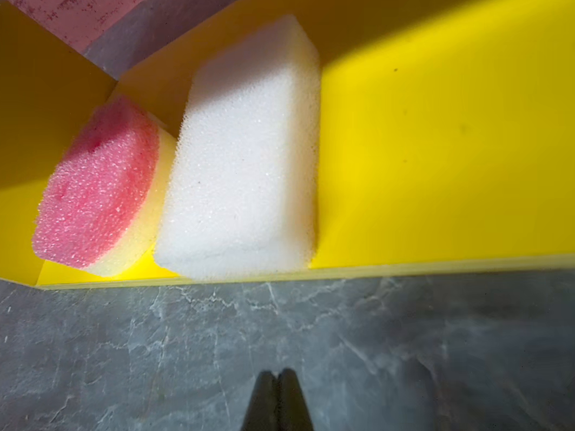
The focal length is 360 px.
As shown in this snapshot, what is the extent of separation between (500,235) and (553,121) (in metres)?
0.037

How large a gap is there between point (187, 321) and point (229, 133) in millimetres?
95

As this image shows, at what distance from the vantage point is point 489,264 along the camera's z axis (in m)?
0.116

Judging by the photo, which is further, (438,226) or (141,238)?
(141,238)

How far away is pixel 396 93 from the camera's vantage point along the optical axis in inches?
5.91

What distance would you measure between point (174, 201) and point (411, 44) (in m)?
0.124

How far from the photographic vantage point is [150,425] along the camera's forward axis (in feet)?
0.594

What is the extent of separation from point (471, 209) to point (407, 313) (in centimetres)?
4.0

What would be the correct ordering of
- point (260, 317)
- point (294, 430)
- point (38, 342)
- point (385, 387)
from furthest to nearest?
point (38, 342) → point (260, 317) → point (385, 387) → point (294, 430)

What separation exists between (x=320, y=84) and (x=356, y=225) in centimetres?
7.5

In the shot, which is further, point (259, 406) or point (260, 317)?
point (260, 317)

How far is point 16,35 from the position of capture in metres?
0.285

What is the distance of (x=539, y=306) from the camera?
112 mm

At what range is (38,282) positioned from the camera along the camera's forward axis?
0.283m

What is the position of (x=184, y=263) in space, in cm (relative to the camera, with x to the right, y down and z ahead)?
(-4.5, 1.9, 15.6)

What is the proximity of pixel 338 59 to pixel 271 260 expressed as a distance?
0.101 meters

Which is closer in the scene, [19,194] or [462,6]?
[462,6]

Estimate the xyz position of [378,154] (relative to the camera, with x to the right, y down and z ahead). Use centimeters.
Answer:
(3.6, -2.3, 14.6)

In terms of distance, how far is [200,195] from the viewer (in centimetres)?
15.7

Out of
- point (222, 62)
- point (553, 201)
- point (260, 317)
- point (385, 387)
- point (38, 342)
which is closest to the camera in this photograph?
point (553, 201)

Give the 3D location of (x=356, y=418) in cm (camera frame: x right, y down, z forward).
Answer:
(2.3, 6.3, 13.0)

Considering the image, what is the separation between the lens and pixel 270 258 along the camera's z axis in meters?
0.139

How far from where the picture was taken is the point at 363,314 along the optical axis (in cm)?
14.1
